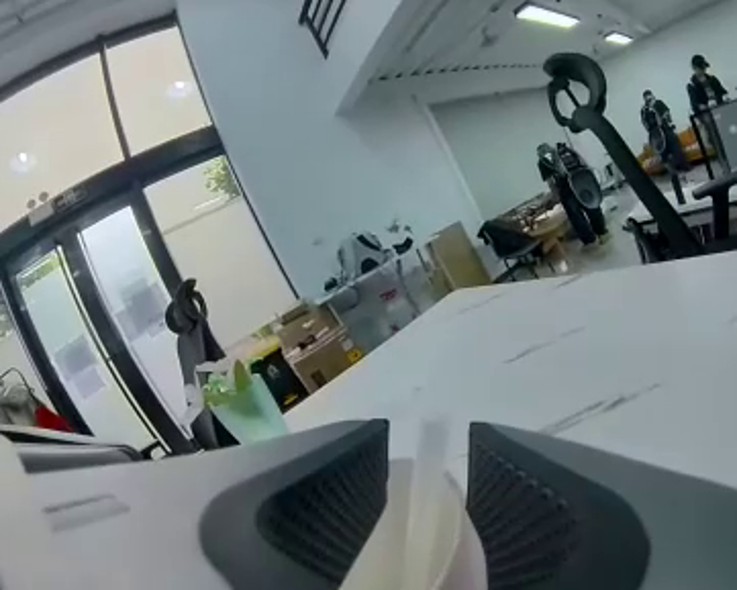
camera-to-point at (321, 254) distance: 2.9 metres
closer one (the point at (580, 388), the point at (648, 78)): the point at (580, 388)
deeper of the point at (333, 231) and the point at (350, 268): the point at (333, 231)
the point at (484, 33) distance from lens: 2.1 metres
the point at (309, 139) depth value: 2.9 metres
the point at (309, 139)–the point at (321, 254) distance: 1.2 metres
